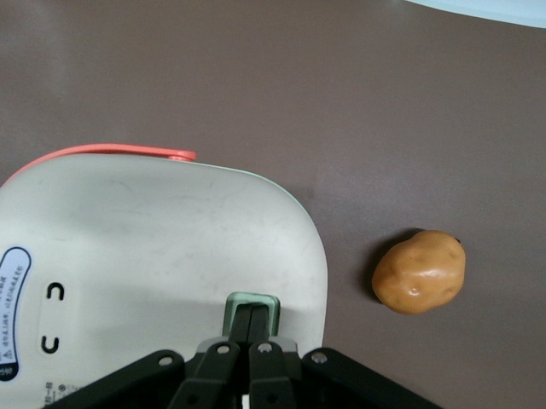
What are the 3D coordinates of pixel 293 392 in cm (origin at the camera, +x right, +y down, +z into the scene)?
(0.4, 4.6, 7.9)

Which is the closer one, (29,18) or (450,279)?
(450,279)

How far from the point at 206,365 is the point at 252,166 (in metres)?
0.258

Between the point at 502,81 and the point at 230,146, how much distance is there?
29.5 centimetres

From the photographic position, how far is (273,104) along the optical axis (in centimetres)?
34.2

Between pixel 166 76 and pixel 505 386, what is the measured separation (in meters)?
0.486

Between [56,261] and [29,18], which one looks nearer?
[56,261]

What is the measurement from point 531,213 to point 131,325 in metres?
0.393

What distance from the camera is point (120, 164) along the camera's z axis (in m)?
0.167

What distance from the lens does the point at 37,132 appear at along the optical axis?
33.8 centimetres

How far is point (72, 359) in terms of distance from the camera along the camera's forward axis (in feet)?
0.511

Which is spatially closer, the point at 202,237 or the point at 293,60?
the point at 202,237

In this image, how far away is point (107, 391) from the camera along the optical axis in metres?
0.088

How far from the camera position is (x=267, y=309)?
0.149 m

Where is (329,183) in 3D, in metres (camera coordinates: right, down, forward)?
(0.055, -0.022, 0.343)

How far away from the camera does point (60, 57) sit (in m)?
0.338

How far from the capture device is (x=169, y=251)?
157 millimetres

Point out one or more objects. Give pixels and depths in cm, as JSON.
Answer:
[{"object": "small mint-green button", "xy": [252, 297], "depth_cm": 15.7}]
